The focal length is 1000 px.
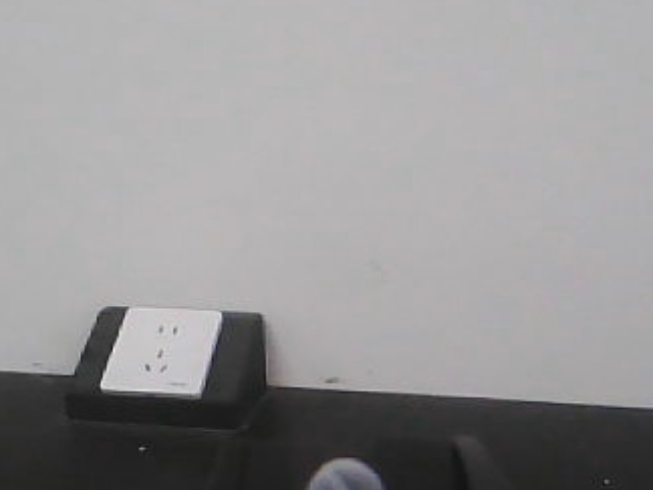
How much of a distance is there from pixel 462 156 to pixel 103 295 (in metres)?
0.328

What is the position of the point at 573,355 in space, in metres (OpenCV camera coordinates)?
(0.197, 0.089, 0.787)

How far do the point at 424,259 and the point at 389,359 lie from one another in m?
0.092

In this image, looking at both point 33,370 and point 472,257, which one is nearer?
point 472,257

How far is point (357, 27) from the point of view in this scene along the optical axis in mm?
756

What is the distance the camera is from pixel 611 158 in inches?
29.21

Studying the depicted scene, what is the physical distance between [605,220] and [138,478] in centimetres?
39.4

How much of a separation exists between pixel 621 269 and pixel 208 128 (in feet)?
1.125

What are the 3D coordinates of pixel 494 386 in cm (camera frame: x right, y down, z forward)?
(13.7, 11.6, 80.7)

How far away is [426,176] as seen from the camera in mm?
773

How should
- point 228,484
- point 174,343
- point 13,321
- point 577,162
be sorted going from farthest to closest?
point 13,321
point 174,343
point 577,162
point 228,484

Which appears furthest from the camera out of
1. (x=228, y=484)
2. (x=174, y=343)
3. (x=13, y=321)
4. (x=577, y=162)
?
(x=13, y=321)

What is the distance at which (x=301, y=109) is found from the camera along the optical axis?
2.557ft

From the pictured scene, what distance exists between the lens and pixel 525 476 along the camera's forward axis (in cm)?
69.5

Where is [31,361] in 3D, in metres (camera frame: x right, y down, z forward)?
(-0.260, 0.104, 0.883)

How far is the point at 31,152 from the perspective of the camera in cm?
83.2

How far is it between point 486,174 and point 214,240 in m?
0.230

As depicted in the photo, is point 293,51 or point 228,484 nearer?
point 228,484

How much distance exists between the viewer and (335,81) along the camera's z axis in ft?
2.523

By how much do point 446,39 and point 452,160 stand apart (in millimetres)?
92

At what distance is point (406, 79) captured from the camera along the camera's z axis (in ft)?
2.486

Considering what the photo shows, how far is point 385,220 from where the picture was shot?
2.588ft

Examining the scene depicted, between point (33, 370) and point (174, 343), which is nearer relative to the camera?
point (174, 343)
